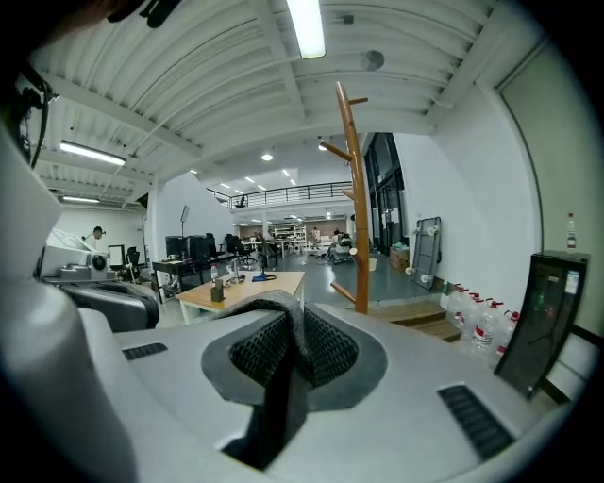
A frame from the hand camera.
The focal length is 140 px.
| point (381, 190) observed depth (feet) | 13 |
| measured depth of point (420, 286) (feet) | 6 |
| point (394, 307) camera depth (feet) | 5 |
